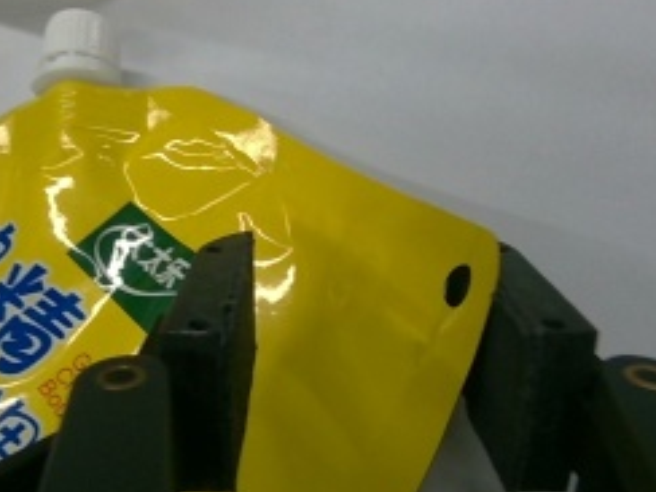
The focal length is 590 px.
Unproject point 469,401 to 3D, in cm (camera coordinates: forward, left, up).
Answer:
(8.9, -2.1, -2.4)

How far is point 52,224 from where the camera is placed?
0.431ft

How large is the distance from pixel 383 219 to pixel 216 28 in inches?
3.72

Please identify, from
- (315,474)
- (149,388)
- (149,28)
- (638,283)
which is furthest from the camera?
(149,28)

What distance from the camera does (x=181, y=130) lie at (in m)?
0.14

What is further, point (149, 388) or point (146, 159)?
point (146, 159)

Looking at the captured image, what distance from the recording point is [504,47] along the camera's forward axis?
0.504 feet

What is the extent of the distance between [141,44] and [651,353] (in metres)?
0.15

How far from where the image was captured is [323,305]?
0.11 metres

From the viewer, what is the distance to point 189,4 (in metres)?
0.18

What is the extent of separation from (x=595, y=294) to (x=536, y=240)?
1.6 cm

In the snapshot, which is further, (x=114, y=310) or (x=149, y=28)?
(x=149, y=28)

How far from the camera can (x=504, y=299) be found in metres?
0.08

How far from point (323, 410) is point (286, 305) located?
0.066 ft

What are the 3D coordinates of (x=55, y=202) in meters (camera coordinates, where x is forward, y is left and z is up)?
(0.134, 0.064, 0.010)

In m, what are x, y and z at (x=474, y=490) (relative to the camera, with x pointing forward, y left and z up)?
(0.107, -0.027, -0.044)

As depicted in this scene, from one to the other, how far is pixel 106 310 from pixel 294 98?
0.07 metres

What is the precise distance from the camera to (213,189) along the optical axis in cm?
13.3

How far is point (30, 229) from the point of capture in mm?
131

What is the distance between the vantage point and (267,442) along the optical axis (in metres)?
0.10

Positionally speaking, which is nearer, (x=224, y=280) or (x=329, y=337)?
(x=224, y=280)

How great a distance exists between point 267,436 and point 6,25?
0.538 ft

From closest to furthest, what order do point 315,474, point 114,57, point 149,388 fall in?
point 149,388 < point 315,474 < point 114,57
